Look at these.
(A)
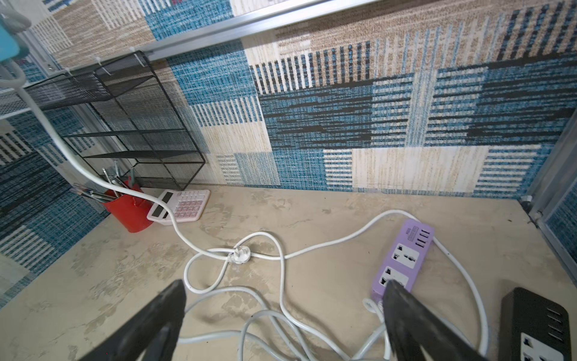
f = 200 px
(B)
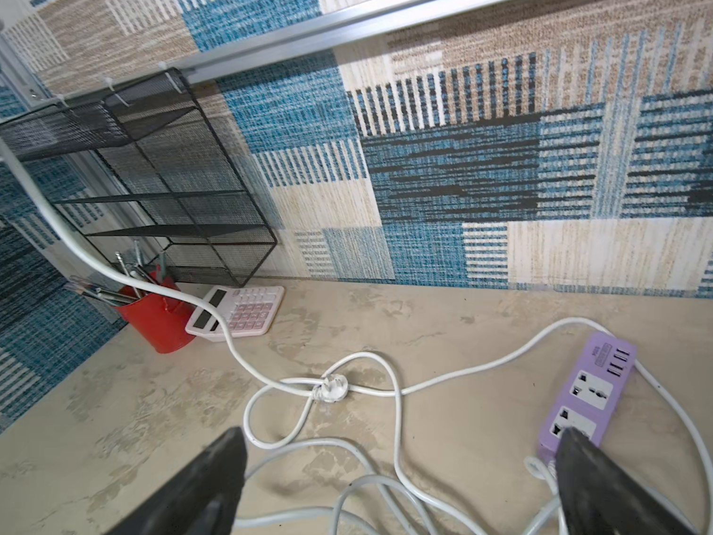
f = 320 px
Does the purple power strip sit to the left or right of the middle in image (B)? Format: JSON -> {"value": "right"}
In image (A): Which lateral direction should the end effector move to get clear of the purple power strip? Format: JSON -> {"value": "left"}
